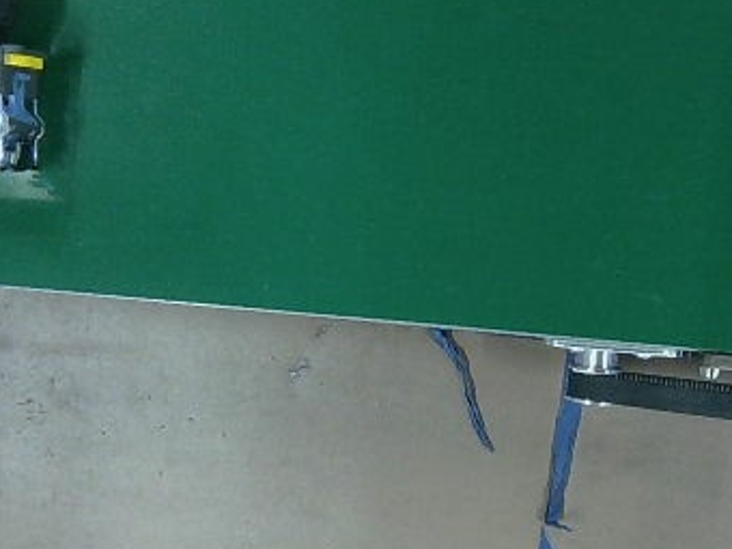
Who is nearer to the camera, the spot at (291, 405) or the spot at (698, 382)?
The spot at (698, 382)

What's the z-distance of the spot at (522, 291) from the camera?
354 millimeters

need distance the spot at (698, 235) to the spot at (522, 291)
66 millimeters

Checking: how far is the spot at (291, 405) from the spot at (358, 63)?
154 millimeters

